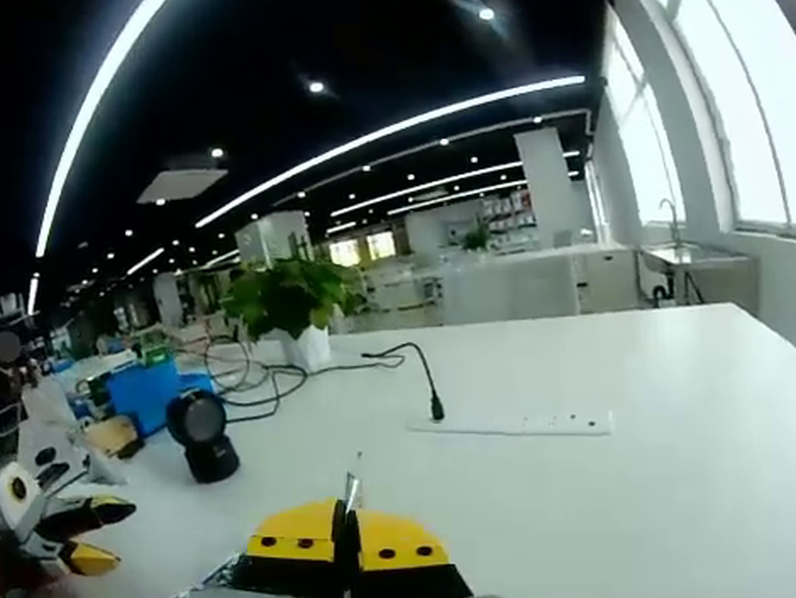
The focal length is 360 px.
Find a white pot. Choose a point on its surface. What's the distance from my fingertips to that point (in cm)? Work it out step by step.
Where the fingertips would meet: pixel (393, 478), depth ≈ 12.8 cm
White pot: pixel (310, 353), depth ≈ 98.4 cm
Ahead = object depth - fingertip depth = 98.4 - 12.8 = 85.6 cm
Right of the fingertips ≈ -15.6 cm
Down from the fingertips ≈ 0.2 cm
Total distance = sqrt(ahead^2 + right^2 + down^2) = sqrt(85.6^2 + (-15.6)^2 + 0.2^2) = 87.0 cm
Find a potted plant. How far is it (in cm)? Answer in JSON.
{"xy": [292, 299], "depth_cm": 90.3}
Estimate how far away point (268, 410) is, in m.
0.727
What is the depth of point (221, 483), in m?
0.462
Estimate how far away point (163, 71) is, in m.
1.909
